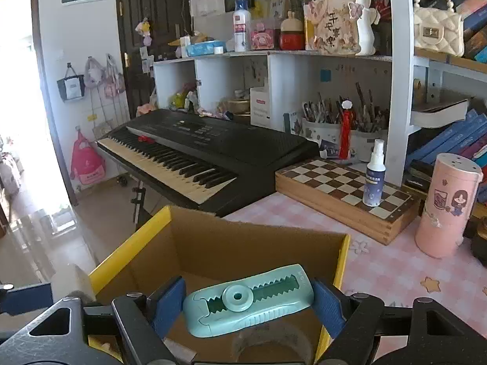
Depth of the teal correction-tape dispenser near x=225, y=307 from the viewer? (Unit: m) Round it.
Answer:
0.13
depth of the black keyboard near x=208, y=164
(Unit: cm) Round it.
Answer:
74
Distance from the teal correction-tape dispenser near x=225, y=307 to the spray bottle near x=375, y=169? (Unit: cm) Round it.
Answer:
40
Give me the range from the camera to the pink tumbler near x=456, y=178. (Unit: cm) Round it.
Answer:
34
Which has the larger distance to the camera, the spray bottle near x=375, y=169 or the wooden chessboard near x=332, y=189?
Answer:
wooden chessboard
